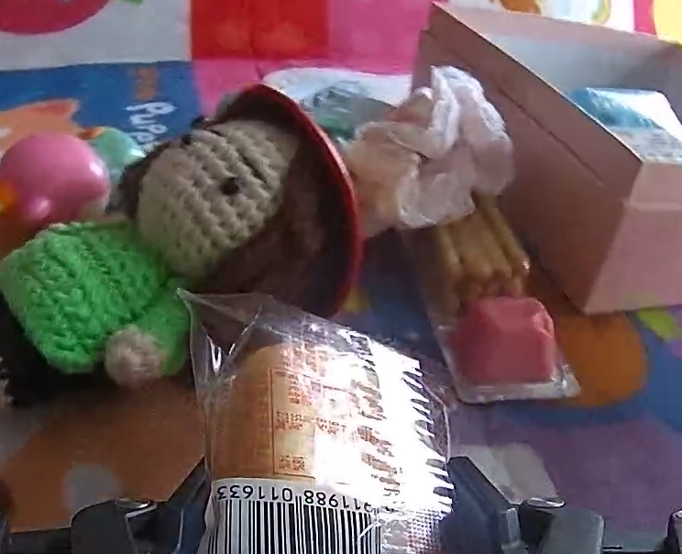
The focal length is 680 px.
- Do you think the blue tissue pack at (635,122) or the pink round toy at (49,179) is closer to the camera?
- the pink round toy
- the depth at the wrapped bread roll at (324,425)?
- 126 millimetres
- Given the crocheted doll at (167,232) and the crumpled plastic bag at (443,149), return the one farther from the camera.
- the crumpled plastic bag
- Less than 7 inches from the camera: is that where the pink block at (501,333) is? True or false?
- false
